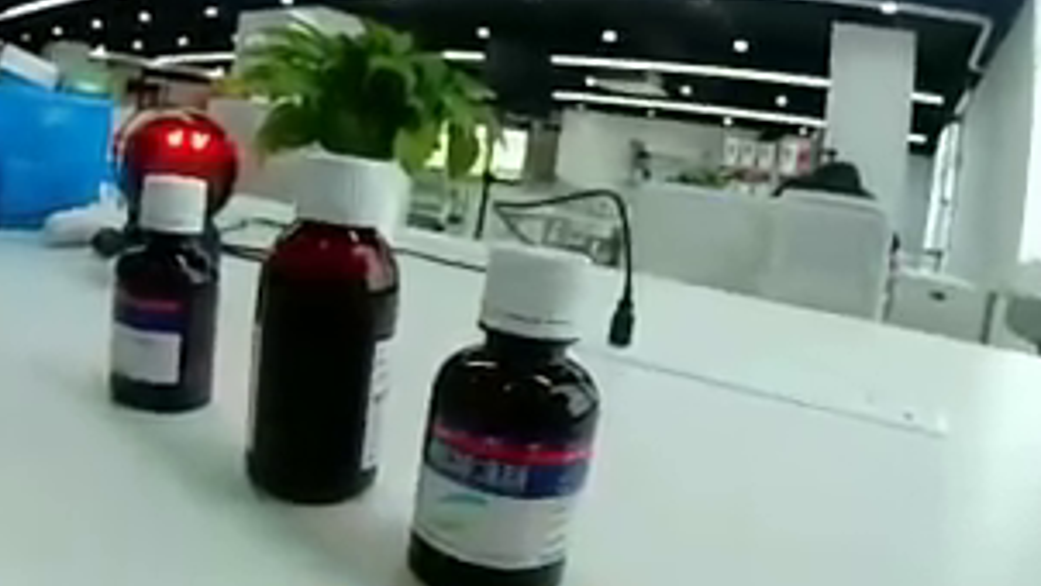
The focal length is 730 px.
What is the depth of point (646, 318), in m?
0.699
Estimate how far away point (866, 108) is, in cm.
458.1
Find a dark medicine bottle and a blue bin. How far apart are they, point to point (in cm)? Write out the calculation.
Dark medicine bottle: at (515, 411), depth ≈ 17.9 cm
Blue bin: at (32, 143), depth ≈ 68.1 cm
Offset across the image ≈ 47.6 cm
Depth offset = 68.1 - 17.9 = 50.2 cm
Straight-line distance = √(offset across the image² + depth offset²) = √(47.6² + 50.2²) = 69.2 cm
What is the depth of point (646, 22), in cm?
505.8
